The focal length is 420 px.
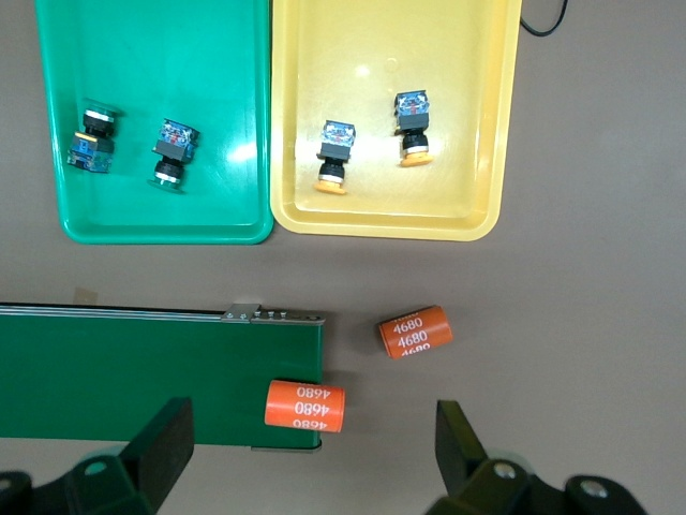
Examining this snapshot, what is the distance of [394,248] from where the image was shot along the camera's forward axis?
512mm

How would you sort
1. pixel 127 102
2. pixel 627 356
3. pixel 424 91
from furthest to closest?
pixel 627 356 → pixel 127 102 → pixel 424 91

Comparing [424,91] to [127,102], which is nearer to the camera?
[424,91]

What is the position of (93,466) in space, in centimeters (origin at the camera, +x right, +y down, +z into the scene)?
(-6.5, 5.3, 10.6)

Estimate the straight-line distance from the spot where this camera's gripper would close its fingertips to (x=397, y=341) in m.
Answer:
0.338

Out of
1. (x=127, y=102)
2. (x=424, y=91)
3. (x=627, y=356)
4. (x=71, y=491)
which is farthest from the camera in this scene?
(x=627, y=356)

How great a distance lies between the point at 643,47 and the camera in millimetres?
471

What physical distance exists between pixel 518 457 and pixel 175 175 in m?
0.571

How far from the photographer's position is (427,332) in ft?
1.603

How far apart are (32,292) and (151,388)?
0.213m

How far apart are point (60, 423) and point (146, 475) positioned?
471 mm

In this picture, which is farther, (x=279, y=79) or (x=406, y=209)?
(x=406, y=209)

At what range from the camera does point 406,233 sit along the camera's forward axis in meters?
0.487

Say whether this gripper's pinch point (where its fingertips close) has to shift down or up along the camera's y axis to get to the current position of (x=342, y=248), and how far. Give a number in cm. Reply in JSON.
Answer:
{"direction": "up", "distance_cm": 7.3}

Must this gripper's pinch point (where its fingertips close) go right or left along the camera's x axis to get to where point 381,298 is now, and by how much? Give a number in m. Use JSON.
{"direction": "right", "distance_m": 0.055}

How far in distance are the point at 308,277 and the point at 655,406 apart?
0.489 m

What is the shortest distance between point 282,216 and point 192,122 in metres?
0.156

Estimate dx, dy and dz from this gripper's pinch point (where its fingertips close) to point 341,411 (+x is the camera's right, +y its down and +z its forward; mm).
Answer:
(6, 103, 280)

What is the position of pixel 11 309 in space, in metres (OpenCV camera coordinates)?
(-0.386, 0.058, 0.474)

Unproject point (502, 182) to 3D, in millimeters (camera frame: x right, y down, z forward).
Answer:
(188, -92, 498)

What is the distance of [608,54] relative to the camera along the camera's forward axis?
473 millimetres

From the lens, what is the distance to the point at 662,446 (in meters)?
0.553

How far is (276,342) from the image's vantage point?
46.2 centimetres

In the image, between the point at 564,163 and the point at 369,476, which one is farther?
the point at 369,476

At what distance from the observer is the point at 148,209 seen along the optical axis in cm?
50.5

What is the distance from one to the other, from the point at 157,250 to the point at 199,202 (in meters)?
0.082

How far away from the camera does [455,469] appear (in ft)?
0.399
